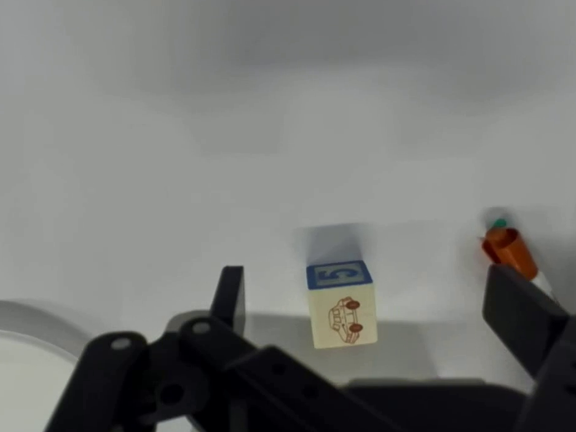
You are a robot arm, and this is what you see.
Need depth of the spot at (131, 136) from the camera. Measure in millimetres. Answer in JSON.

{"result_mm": 214}

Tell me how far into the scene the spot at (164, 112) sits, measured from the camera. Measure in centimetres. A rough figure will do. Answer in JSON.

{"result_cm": 21}

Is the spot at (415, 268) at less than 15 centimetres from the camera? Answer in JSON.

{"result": false}

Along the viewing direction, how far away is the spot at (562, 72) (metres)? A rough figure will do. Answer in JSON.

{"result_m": 0.21}

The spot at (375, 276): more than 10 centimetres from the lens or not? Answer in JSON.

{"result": true}

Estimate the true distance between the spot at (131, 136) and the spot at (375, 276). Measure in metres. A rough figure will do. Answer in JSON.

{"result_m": 0.14}

